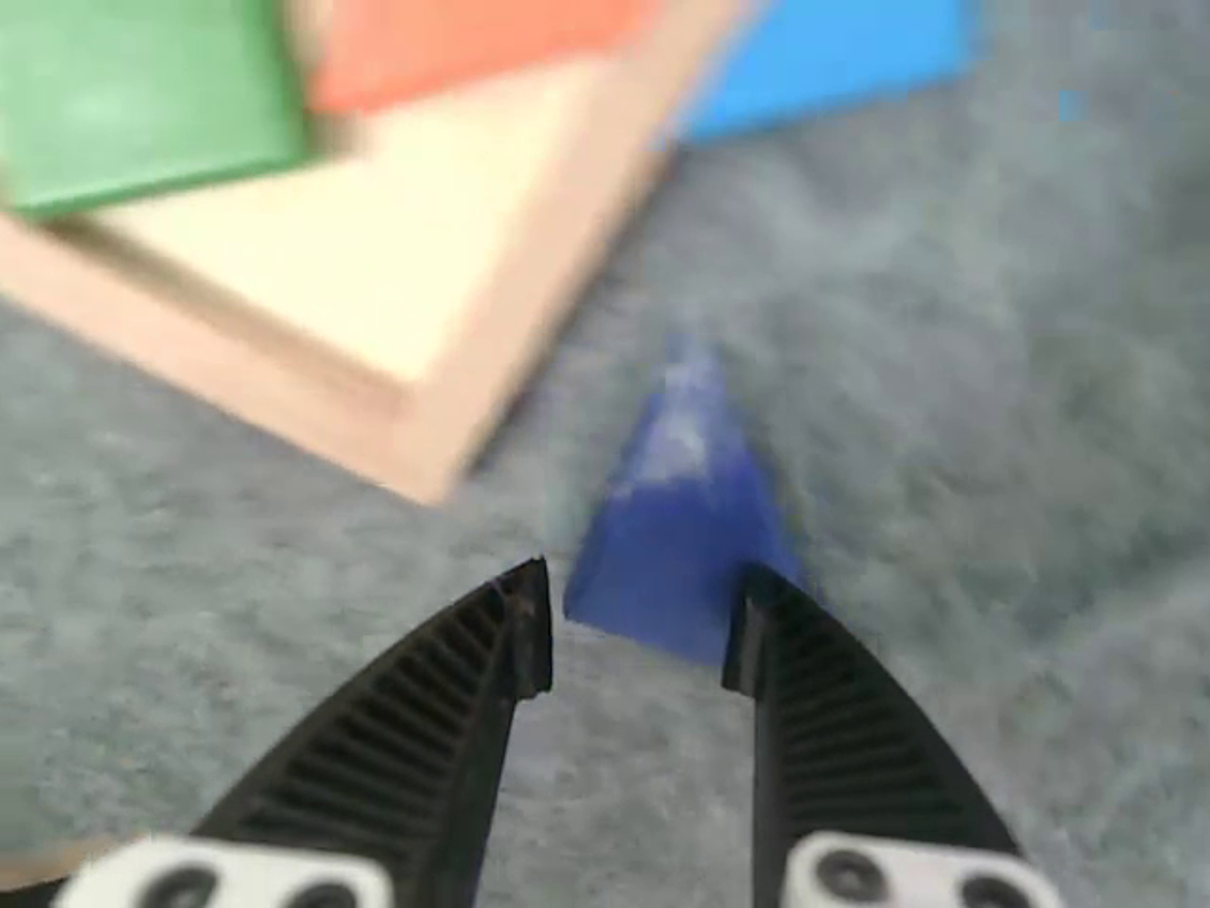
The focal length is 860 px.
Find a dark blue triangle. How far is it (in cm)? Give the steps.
Pixel: (687, 515)
Endpoints: (617, 473), (792, 552)
Size in pixels = √((792 − 617)² + (552 − 473)²) = 192 px
True size ≈ 2.8 cm
Distance = focal length × true size ÷ size in pixels = 860 × 2.8 ÷ 192 = 12.5 cm
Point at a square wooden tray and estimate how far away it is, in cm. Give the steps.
Pixel: (363, 303)
Endpoints: (364, 122), (473, 455)
Size in pixels = √((473 − 364)² + (455 − 122)²) = 350 px
True size ≈ 4.1 cm
Distance = focal length × true size ÷ size in pixels = 860 × 4.1 ÷ 350 = 10.1 cm
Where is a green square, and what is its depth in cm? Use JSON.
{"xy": [133, 99], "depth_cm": 9.2}
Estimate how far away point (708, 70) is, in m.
0.09
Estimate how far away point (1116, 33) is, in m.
0.10
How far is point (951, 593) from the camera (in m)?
0.13
